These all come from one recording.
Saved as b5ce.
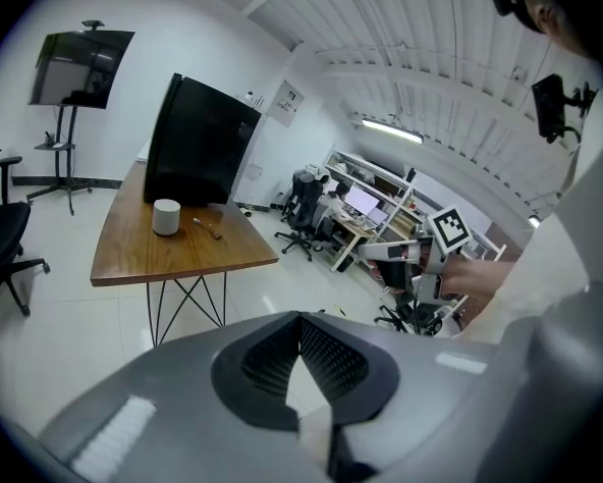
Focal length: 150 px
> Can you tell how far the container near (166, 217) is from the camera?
~0.37 meters
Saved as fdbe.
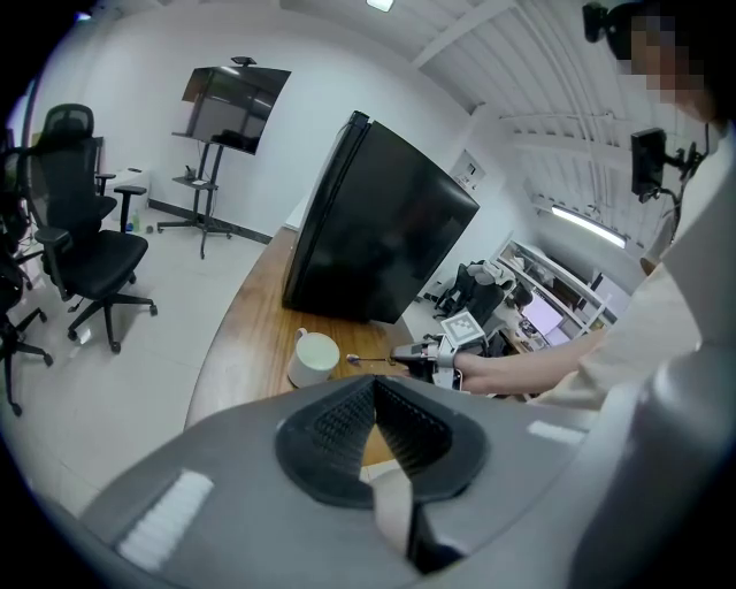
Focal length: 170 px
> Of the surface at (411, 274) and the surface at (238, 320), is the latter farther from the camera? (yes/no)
no
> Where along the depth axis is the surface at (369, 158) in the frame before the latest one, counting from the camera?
~4.09 meters
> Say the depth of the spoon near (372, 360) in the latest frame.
~0.47 meters
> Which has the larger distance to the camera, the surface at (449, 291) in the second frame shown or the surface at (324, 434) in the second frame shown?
the surface at (449, 291) in the second frame shown
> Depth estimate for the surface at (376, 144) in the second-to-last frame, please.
~3.41 meters
